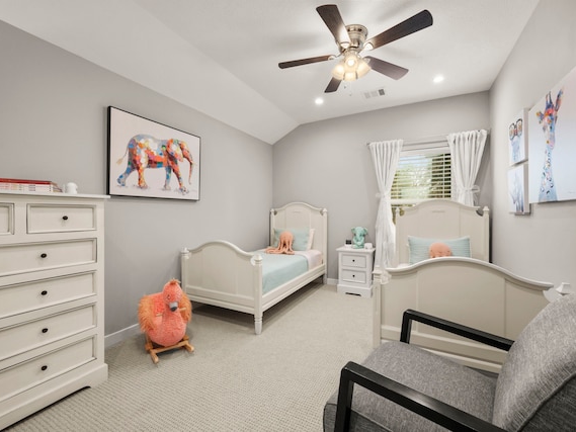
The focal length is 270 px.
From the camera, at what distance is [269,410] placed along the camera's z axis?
161cm

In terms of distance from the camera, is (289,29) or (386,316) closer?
(386,316)

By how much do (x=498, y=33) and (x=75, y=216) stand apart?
3.63 meters

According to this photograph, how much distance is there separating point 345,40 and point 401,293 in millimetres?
1907

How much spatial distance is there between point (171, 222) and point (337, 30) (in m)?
2.39

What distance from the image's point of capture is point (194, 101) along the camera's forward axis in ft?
10.3

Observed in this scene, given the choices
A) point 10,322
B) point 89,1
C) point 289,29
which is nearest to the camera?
point 10,322

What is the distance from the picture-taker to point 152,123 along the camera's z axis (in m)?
2.70

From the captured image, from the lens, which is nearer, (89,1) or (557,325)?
(557,325)

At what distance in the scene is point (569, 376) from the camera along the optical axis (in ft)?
2.21

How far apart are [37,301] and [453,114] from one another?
4598 millimetres

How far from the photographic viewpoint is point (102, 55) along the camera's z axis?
2.23 meters

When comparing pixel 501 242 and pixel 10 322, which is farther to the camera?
pixel 501 242

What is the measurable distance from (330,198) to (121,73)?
122 inches

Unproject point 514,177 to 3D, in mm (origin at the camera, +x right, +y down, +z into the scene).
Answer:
(1958, -332, 2327)

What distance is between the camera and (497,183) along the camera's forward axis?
303 cm

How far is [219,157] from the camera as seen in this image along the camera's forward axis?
12.0ft

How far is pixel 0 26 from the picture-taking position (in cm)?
176

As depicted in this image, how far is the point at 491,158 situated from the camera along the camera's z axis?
330cm

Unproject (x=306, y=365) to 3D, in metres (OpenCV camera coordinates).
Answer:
(0.14, 1.17, 2.09)

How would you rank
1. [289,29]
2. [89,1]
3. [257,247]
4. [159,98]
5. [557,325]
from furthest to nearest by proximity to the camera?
1. [257,247]
2. [159,98]
3. [289,29]
4. [89,1]
5. [557,325]

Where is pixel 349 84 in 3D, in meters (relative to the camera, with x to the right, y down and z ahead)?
(0.75, -1.60, 3.27)

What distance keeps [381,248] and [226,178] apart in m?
2.42
